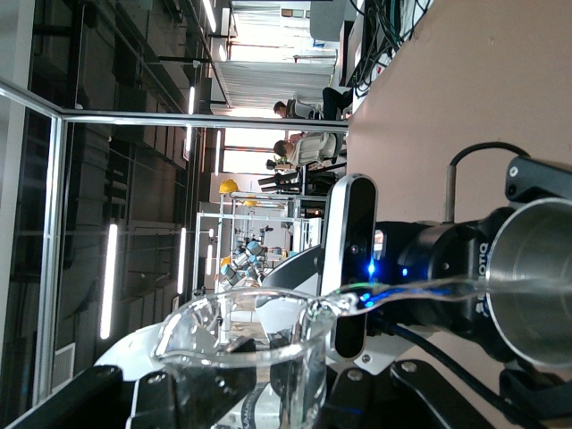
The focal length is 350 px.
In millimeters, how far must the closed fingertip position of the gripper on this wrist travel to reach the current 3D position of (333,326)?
47

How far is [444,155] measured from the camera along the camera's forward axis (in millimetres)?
565

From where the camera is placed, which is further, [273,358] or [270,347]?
[270,347]

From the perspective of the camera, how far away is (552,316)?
0.507 ft

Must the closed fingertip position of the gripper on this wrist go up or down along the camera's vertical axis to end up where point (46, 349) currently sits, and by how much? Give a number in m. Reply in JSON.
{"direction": "down", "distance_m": 0.451}

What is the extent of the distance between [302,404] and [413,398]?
0.102 feet

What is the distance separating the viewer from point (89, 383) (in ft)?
0.312

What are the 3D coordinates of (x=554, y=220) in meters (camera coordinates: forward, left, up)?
(0.149, -0.116, -0.002)

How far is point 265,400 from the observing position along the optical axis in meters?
0.112

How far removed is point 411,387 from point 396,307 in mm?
113

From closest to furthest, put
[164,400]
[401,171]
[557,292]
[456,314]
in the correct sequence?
[164,400], [557,292], [456,314], [401,171]

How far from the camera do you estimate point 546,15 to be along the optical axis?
0.359m

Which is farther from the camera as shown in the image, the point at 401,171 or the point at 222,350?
the point at 401,171

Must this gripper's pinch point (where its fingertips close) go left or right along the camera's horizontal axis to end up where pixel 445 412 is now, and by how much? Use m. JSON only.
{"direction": "right", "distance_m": 0.050}

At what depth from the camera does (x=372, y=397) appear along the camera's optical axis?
10.1 centimetres

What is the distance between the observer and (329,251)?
0.208 metres

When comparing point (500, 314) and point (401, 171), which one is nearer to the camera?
point (500, 314)

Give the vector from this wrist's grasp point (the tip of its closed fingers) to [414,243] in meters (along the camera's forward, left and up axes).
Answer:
(0.046, -0.087, 0.043)

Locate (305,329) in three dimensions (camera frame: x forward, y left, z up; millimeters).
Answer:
(136, -7, -45)

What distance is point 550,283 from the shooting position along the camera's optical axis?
0.160 metres

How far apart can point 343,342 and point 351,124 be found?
47.92 inches

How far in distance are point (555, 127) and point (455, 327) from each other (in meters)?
0.268

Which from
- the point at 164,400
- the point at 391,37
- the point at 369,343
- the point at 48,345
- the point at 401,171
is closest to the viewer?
the point at 164,400

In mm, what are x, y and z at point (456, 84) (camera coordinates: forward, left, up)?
(537, -263, 206)

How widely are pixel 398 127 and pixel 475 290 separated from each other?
68.2cm

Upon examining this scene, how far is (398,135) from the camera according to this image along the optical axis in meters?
0.794

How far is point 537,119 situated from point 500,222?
0.258 meters
